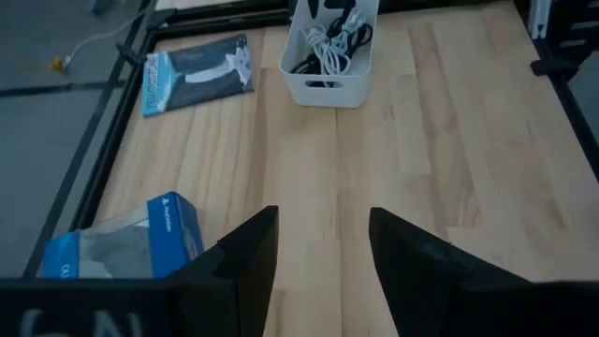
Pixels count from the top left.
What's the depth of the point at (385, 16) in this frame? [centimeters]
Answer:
60.4 cm or so.
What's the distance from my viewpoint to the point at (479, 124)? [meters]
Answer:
It's roughly 0.461 m from the lens.
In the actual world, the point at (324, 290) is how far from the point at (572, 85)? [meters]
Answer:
Around 0.494 m, point to point.
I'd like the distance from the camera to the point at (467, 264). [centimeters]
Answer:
It's 6.6 cm away.
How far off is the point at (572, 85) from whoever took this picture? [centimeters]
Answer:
Roughly 46.9 cm.
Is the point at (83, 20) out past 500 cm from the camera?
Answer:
No.
